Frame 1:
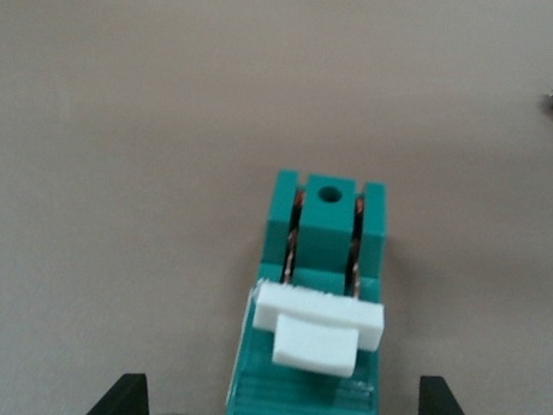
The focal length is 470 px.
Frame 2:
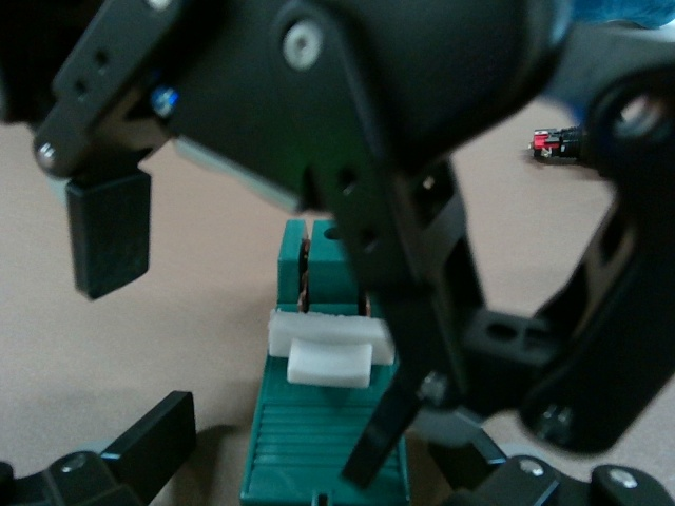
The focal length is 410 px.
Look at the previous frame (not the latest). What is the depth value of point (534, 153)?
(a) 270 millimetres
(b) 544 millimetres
(a) 270 millimetres

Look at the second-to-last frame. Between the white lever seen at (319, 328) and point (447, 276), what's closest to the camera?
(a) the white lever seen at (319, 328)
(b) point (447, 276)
(a) the white lever seen at (319, 328)

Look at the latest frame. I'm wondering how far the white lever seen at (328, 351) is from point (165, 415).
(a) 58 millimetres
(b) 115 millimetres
(a) 58 millimetres

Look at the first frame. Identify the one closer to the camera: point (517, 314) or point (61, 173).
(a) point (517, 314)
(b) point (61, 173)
(a) point (517, 314)

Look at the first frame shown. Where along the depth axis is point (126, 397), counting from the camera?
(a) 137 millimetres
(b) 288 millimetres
(a) 137 millimetres

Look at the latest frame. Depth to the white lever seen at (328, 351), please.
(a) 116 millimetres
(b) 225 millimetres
(a) 116 millimetres

